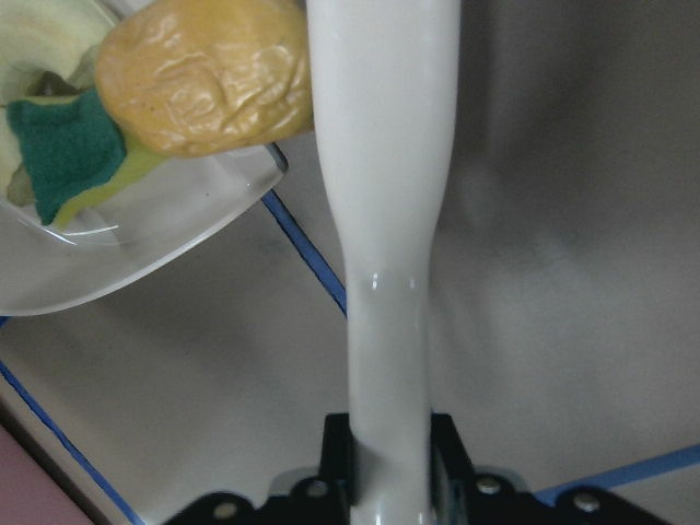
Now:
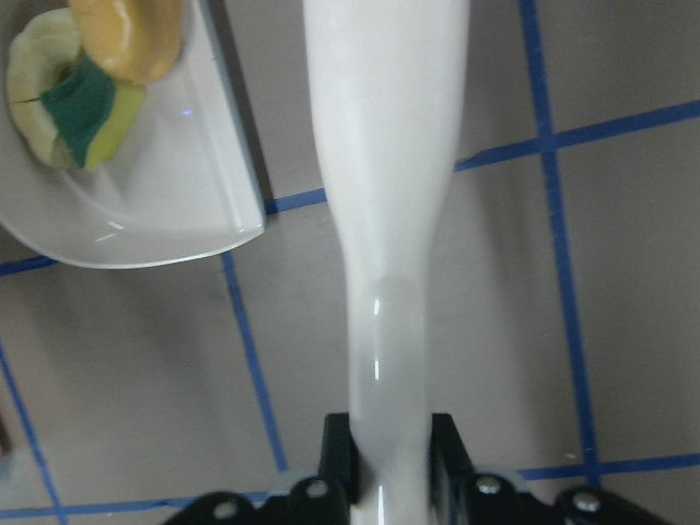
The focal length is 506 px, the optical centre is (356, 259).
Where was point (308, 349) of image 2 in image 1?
[442, 276]
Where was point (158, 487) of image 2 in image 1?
out of view
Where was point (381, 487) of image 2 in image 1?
moved
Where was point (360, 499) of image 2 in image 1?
moved
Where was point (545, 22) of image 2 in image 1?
out of view
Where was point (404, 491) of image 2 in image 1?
moved
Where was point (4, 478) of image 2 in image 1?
out of view
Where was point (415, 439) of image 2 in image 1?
moved
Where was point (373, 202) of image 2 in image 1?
moved
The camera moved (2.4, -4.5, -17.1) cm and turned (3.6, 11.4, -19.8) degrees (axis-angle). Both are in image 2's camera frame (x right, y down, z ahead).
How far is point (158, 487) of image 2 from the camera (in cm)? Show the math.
Same point in image 1: out of view, so can't triangulate
Estimated depth ≈ 45.2 cm
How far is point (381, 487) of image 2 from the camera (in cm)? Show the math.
Same point in image 1: it moved, so can't triangulate
Estimated depth ≈ 14.0 cm
